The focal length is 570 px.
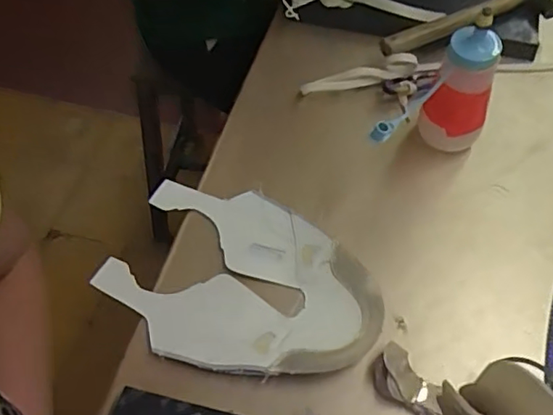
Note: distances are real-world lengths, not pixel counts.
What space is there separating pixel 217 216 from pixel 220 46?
374mm

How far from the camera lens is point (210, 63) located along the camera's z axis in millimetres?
886

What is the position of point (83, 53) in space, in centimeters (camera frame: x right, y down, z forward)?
(-35.3, -28.3, 105.0)

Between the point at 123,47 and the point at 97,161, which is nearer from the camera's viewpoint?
the point at 123,47

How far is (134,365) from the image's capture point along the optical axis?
0.472 m

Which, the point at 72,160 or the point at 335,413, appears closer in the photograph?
the point at 335,413

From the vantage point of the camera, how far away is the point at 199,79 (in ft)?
3.065

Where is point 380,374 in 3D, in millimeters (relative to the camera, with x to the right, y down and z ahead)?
(86, 138, 473)

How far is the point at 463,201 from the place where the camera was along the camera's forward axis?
57.2 cm

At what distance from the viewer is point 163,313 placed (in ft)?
1.676

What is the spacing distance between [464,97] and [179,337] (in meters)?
0.345

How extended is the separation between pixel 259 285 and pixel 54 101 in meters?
1.189

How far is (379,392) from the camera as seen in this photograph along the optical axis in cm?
47.0

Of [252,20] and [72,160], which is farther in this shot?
[72,160]

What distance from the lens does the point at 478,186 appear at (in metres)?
0.574

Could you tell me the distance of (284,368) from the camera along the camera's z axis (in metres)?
0.470

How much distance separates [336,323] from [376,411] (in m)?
0.078

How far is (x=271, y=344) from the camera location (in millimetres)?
487

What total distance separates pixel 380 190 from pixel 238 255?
159mm

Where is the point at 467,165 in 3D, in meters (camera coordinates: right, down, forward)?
(0.194, -0.043, 0.583)

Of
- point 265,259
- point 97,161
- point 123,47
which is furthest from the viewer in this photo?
point 97,161

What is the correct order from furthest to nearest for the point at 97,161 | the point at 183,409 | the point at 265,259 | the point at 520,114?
1. the point at 97,161
2. the point at 520,114
3. the point at 265,259
4. the point at 183,409

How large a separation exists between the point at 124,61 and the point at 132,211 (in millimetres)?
470
